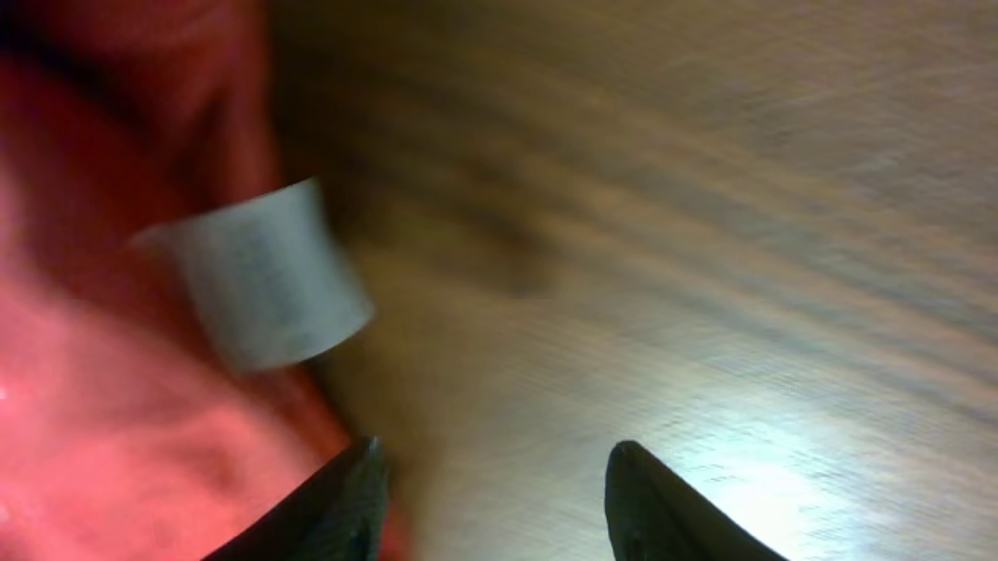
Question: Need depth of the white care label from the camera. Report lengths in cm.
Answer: around 12.7 cm

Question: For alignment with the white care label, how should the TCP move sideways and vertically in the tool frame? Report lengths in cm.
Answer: 5.3 cm to the left; 1.2 cm up

